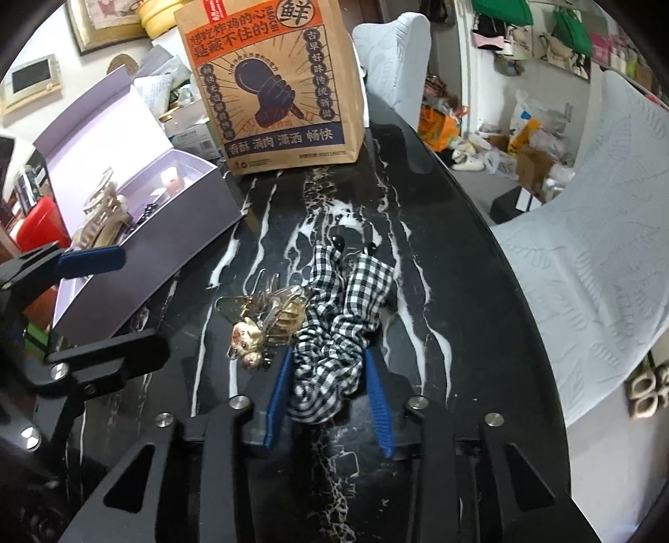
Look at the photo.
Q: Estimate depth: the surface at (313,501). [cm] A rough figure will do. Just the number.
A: 9
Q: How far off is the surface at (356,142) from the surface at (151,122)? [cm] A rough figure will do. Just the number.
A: 35
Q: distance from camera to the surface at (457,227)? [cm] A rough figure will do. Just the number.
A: 17
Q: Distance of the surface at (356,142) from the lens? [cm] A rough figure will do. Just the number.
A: 23
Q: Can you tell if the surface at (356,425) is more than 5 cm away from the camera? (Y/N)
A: Y.
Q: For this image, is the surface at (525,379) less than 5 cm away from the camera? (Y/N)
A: N.
